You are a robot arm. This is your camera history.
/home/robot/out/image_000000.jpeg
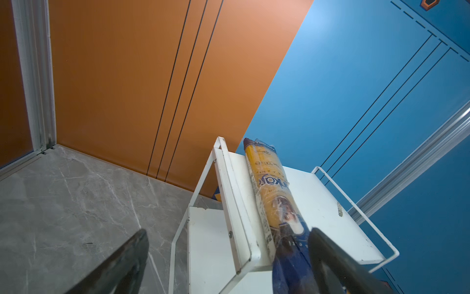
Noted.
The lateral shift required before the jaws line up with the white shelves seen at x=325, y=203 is 20 centimetres right.
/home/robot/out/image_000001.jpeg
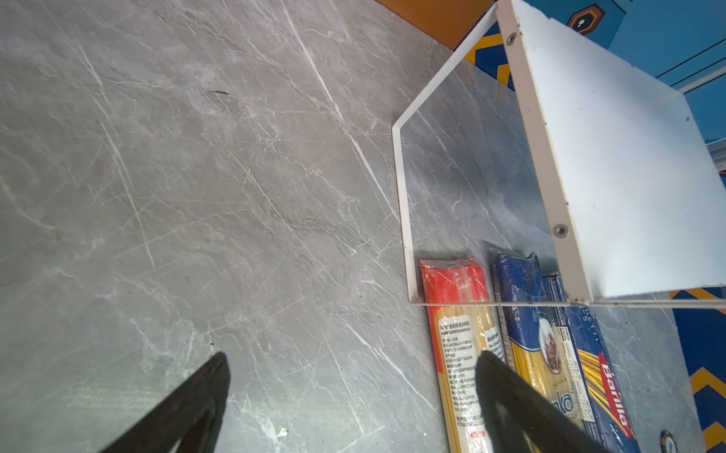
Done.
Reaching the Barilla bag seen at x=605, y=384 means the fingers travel 30 centimetres right, 21 centimetres down and 13 centimetres forward.
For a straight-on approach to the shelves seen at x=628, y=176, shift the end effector 20 centimetres right and 3 centimetres up.
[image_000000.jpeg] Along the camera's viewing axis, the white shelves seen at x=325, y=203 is 35 centimetres out.
